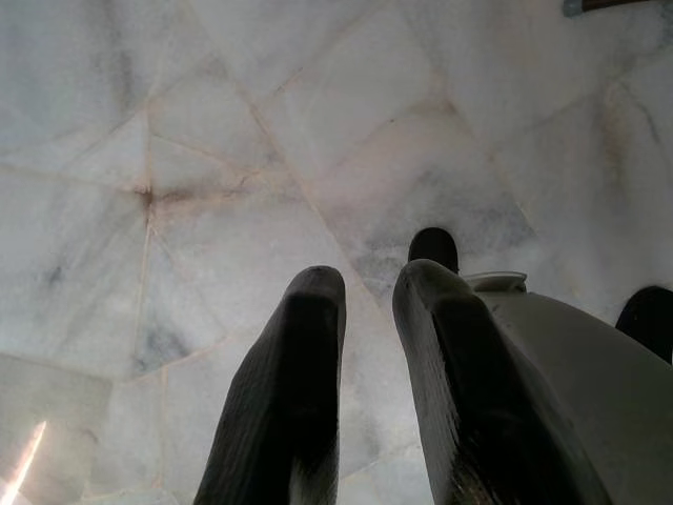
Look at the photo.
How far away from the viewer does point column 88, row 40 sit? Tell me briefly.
Close to 70.3 cm.

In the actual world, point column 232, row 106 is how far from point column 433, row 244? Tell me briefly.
Close to 37.6 cm.

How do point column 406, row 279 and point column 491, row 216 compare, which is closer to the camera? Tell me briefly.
Point column 406, row 279, by the look of it.

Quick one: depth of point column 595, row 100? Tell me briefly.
61.2 cm.

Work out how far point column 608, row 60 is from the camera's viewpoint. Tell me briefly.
60.9 cm, roughly.

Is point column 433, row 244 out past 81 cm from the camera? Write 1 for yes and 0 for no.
0

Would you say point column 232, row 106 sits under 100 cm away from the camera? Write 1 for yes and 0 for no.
1

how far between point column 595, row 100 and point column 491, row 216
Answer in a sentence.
My estimate is 21.9 cm.

